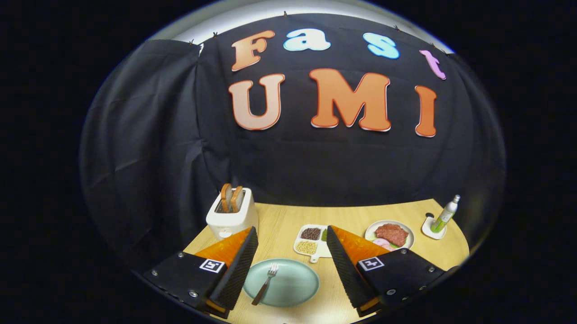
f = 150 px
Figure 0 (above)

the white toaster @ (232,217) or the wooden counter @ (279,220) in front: the white toaster
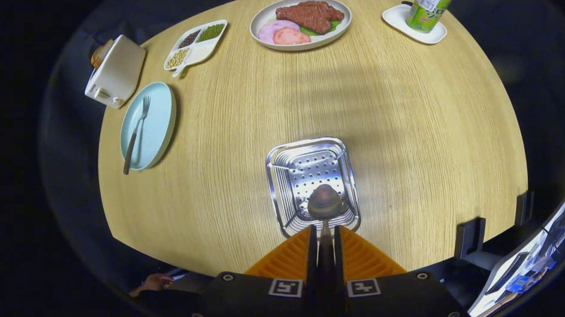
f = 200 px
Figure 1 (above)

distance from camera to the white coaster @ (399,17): 261 millimeters
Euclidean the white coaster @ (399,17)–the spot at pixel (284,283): 518 millimeters
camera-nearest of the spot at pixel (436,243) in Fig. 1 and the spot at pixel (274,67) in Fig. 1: the spot at pixel (436,243) in Fig. 1
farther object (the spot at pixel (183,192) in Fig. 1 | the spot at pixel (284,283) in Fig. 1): the spot at pixel (183,192) in Fig. 1
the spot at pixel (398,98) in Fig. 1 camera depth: 253 millimeters
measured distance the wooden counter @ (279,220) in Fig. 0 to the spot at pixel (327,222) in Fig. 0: 200 millimeters
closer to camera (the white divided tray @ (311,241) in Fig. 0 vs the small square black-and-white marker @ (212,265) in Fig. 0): the small square black-and-white marker
